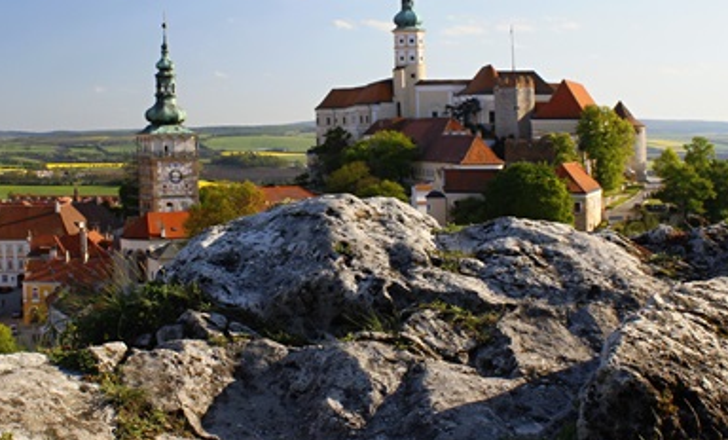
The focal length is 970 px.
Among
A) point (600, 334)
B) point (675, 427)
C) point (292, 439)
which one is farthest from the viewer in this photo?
point (600, 334)

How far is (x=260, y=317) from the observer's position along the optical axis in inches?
378

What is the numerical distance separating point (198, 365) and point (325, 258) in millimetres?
2007

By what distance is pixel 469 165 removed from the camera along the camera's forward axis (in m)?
77.6

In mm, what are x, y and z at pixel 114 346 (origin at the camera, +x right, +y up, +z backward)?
(-2218, -1121, -8441)

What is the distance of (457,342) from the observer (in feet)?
29.9

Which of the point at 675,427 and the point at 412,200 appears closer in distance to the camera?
the point at 675,427

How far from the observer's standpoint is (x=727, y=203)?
64123mm

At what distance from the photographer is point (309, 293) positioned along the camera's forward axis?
9620mm

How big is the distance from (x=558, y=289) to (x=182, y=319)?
3.79 m

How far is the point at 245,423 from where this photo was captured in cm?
795

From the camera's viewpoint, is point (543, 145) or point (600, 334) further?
point (543, 145)

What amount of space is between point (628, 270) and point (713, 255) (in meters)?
1.52

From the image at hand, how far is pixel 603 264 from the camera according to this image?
10.5 m

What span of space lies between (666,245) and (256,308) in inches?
206

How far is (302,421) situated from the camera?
26.1ft

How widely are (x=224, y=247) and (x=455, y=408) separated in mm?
3878

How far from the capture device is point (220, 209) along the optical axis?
2393 inches

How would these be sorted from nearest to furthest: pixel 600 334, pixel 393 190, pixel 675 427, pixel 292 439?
pixel 675 427
pixel 292 439
pixel 600 334
pixel 393 190

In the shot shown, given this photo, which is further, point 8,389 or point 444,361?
point 444,361

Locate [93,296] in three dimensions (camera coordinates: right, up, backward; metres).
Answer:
(-3.00, -0.85, -10.53)

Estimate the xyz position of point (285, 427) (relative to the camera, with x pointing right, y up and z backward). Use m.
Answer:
(-0.65, -1.73, -7.95)

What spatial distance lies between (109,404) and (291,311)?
2.57 meters
